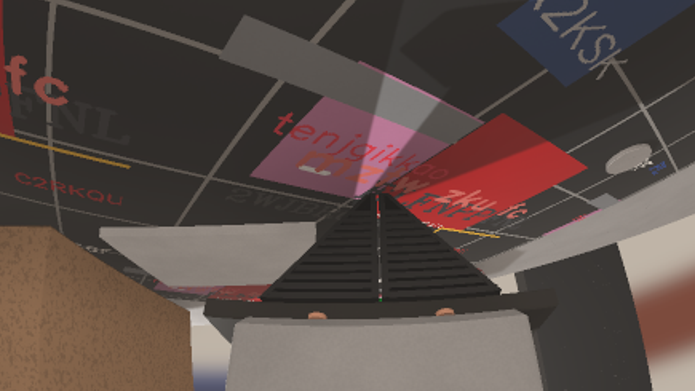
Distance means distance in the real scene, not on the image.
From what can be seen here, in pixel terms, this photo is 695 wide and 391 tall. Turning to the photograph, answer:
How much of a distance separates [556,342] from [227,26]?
4.525 feet

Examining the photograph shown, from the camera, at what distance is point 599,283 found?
1115 millimetres

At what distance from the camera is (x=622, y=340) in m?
1.01

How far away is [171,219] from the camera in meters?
0.14

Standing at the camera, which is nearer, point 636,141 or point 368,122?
point 368,122

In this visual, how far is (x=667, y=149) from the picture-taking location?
0.13m

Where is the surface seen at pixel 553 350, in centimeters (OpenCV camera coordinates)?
(68.1, 53.7, 110.6)

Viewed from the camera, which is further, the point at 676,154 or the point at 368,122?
the point at 676,154

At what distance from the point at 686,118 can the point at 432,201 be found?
112 mm

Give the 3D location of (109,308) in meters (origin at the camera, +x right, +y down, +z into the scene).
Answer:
(-0.136, 0.066, 0.186)

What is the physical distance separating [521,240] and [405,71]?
0.18m

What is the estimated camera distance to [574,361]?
1.06 m

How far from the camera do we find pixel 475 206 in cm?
16.1

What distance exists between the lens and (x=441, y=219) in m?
0.17

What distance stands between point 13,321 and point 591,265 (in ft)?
4.73

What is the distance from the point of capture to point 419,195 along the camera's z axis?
0.14m
